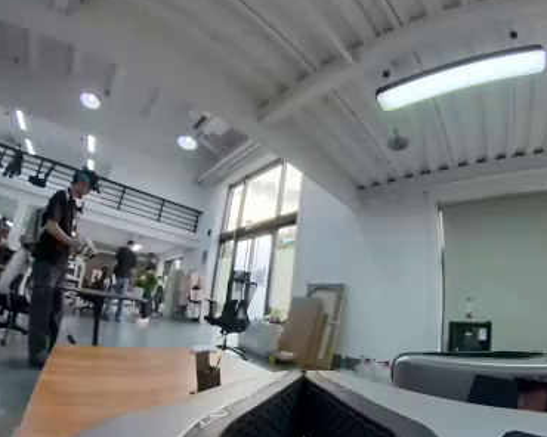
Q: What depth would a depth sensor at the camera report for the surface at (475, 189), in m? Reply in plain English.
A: The photo places the surface at (475, 189) at a depth of 2.25 m.
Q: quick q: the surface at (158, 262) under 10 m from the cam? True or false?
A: true
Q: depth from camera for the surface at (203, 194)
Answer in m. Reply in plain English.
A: The range from the camera to the surface at (203, 194) is 7.97 m.
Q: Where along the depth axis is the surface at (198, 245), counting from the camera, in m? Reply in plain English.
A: From where the picture was taken, the surface at (198, 245) is about 7.05 m away.
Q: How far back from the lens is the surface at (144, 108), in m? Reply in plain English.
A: The z-distance from the camera to the surface at (144, 108) is 5.76 m.
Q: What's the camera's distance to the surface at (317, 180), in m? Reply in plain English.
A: In this image, the depth of the surface at (317, 180) is roughly 2.89 m.
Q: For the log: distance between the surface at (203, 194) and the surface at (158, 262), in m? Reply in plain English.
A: The distance from the surface at (203, 194) to the surface at (158, 262) is 2.78 m.
